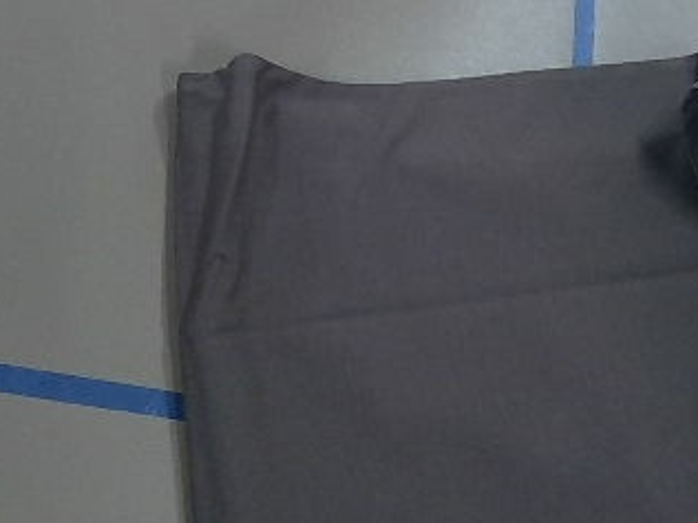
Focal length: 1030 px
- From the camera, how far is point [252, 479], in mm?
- 381 millimeters
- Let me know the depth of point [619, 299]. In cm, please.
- 44.0 centimeters
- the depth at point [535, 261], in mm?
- 435 millimeters
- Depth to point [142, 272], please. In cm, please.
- 39.6 centimeters
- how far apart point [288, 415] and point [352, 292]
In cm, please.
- 5.6 centimeters
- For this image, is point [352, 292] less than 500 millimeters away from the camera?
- yes
